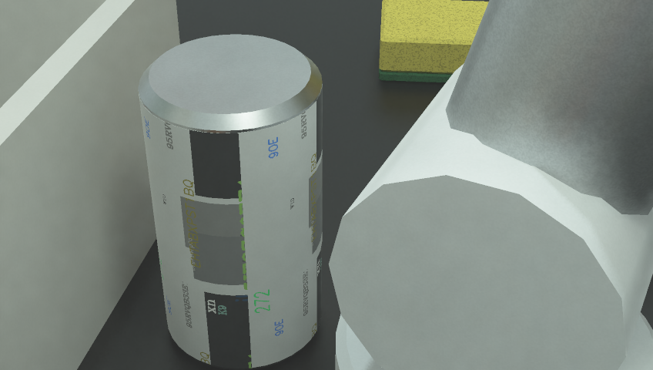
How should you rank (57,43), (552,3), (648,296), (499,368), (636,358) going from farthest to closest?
(57,43), (648,296), (636,358), (499,368), (552,3)

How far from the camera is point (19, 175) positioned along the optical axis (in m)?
0.327

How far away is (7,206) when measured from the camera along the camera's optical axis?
32.2cm

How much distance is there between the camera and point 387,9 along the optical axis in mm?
601

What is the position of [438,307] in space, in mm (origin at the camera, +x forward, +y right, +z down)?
(298, 34, 38)

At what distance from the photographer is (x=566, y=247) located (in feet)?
0.867

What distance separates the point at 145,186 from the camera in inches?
17.39

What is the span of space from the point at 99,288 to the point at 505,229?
0.201m

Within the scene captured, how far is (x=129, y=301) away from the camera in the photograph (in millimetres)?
429

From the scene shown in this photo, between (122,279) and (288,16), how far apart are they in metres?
0.283

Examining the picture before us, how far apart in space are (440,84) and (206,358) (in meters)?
0.261

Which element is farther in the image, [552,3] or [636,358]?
[636,358]

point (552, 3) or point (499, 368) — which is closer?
point (552, 3)

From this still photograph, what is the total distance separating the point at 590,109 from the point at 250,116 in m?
0.117

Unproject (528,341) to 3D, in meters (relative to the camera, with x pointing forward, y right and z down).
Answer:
(0.289, 0.060, 0.046)

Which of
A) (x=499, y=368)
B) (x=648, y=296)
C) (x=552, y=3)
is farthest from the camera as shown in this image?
(x=648, y=296)

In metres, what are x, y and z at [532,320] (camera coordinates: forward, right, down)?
(0.284, 0.060, 0.039)

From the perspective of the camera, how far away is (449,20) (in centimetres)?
59.0

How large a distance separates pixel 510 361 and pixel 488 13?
0.105m

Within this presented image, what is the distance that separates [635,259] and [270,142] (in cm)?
12.5

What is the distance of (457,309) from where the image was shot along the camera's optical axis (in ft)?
0.966

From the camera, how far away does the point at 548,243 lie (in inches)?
10.48
